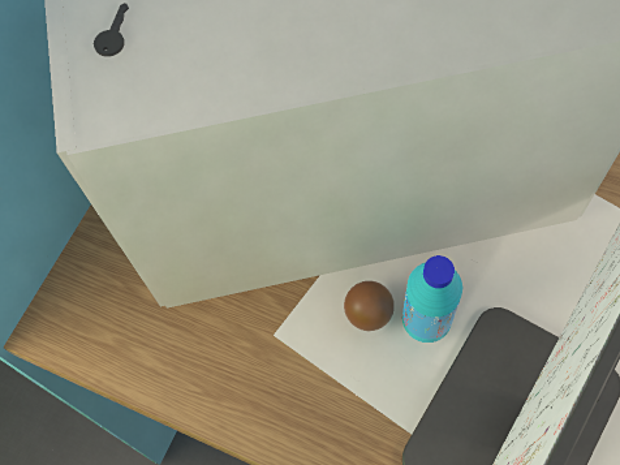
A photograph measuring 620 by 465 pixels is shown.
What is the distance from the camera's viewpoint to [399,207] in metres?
0.822

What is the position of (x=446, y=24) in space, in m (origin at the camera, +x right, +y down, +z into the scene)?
(0.111, -0.170, 0.646)

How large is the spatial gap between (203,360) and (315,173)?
0.303m

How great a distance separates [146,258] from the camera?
2.645 feet

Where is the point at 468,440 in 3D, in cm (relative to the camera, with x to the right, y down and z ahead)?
(16.8, 22.2, 84.6)

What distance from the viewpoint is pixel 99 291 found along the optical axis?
37.49 inches

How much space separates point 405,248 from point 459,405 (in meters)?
0.188

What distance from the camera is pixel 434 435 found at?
2.789 ft

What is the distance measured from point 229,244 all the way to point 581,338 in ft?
1.243

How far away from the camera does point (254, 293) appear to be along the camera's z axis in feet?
3.085

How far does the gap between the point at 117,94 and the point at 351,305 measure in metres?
0.368

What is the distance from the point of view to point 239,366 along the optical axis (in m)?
0.904

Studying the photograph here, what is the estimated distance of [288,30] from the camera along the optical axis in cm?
65.2

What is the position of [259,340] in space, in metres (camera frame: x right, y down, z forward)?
(-0.058, 0.125, 0.916)

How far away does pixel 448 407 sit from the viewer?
86.2 centimetres

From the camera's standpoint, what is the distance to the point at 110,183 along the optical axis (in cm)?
66.2
